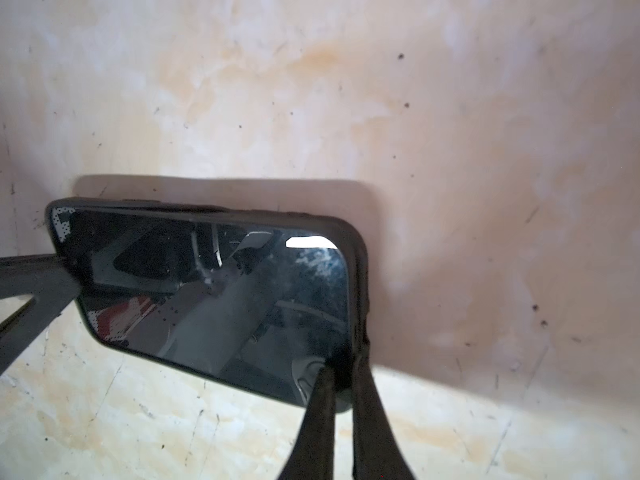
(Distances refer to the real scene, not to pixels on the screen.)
* **the spot at pixel (x=81, y=221) to the spot at pixel (x=609, y=292) straight line:** 0.189m
* **more remote of the spot at pixel (x=492, y=289) and the spot at pixel (x=96, y=363):** the spot at pixel (x=96, y=363)
* **est. distance the spot at pixel (x=448, y=191) to the spot at pixel (x=492, y=289):** 0.032m
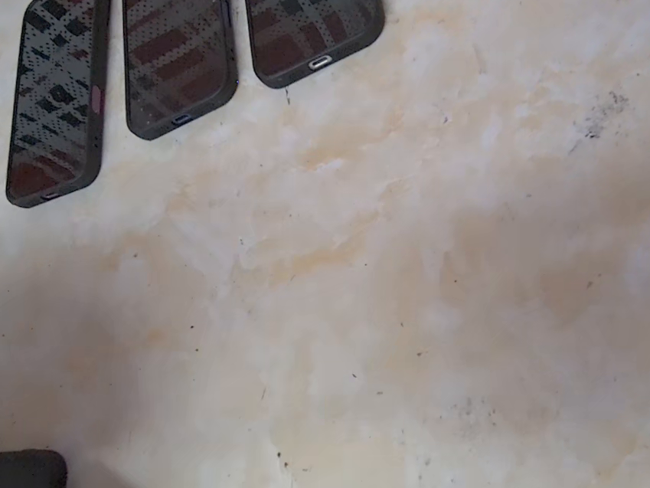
* **the spot at pixel (x=454, y=145) to the spot at pixel (x=175, y=142) straight line:** 0.166m
* **more remote of the spot at pixel (x=115, y=103) and the spot at pixel (x=209, y=199):** the spot at pixel (x=115, y=103)
* **est. distance the spot at pixel (x=106, y=57) to the spot at pixel (x=115, y=103):** 0.035m
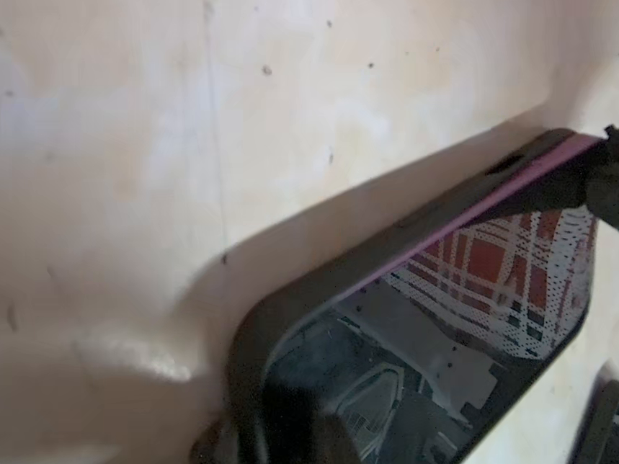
* **the spot at pixel (x=194, y=246) to the spot at pixel (x=439, y=68) straight line:** 0.075m
* **more remote of the spot at pixel (x=545, y=225) and the spot at pixel (x=49, y=352):** the spot at pixel (x=545, y=225)
* **est. distance the spot at pixel (x=119, y=399) to the spot at pixel (x=576, y=214):** 0.150m
